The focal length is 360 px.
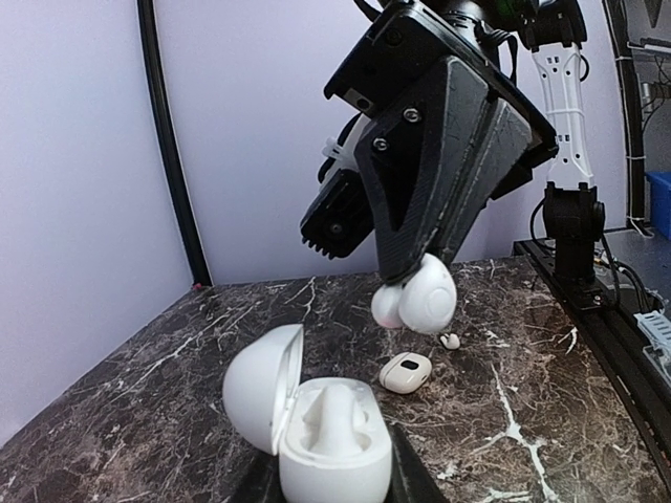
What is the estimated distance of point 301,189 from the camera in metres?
0.746

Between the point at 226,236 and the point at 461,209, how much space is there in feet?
2.548

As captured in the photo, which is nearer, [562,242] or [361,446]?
[361,446]

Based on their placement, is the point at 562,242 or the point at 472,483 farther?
the point at 562,242

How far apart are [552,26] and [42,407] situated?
0.900 metres

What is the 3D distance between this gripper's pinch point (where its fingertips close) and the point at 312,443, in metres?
0.032

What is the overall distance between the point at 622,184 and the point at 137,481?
3.037 feet

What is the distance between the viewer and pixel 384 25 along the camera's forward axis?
0.391 ft

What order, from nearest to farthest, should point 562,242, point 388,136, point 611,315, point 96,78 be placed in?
1. point 388,136
2. point 611,315
3. point 562,242
4. point 96,78

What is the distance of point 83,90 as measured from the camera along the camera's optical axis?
21.15 inches

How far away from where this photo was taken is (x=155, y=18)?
27.25 inches

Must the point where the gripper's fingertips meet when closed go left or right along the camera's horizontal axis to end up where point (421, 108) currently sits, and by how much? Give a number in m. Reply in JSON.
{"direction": "right", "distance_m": 0.032}

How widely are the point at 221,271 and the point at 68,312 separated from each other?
417 mm

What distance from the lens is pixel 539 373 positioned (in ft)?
1.011

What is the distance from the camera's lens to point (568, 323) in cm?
36.9

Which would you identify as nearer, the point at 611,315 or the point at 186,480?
the point at 186,480

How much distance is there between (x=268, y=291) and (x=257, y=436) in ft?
2.050

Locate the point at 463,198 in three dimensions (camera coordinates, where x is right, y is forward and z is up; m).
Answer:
(0.043, 0.107, 0.017)

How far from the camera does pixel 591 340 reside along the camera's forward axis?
0.325 m

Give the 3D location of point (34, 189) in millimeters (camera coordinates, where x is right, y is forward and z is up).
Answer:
(-476, 443, 103)

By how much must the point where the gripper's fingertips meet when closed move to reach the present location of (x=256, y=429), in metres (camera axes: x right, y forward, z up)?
(-0.017, -0.024, 0.017)

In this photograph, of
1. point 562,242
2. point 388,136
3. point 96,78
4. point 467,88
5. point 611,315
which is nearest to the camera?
point 467,88

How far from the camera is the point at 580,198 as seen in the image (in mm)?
379

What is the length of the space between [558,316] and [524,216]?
1.063 feet

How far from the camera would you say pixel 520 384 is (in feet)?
0.993

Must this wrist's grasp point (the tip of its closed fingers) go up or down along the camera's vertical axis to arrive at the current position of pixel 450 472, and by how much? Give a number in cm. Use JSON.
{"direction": "down", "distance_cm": 11.6}

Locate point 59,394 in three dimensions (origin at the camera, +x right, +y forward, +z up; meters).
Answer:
(-0.433, 0.438, -0.229)
